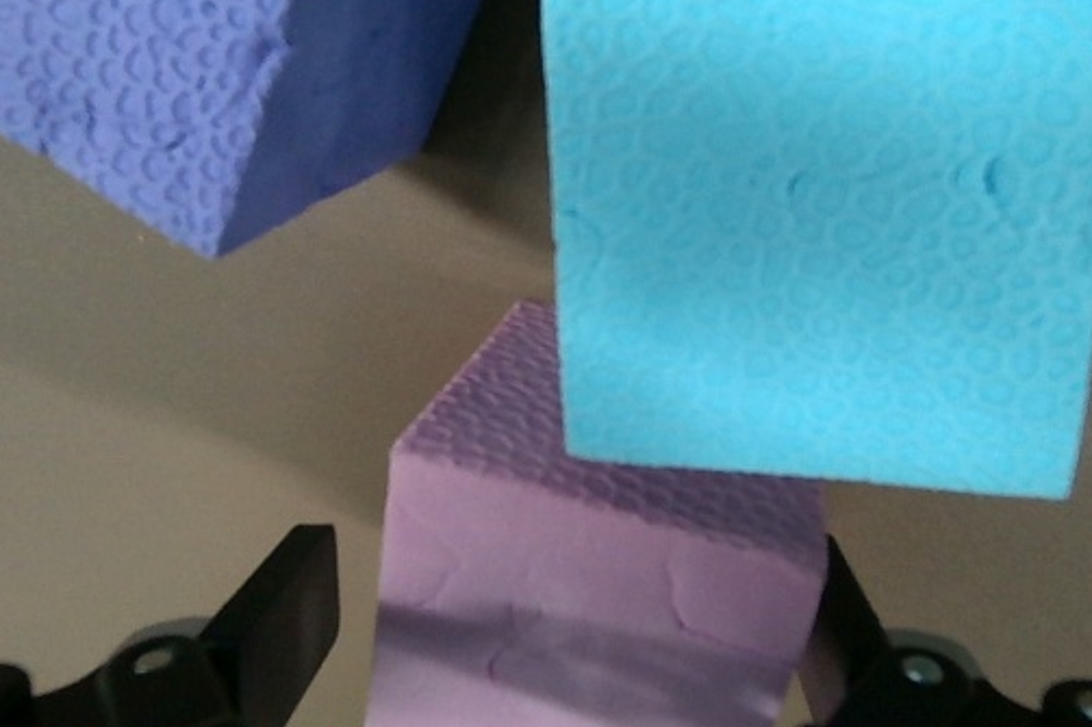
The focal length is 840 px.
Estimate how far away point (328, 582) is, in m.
0.150
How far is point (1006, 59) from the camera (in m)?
0.081
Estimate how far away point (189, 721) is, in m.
0.089
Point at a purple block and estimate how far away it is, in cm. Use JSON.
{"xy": [589, 617], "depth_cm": 11.5}
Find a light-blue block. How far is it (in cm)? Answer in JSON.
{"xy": [839, 172], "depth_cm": 8.8}
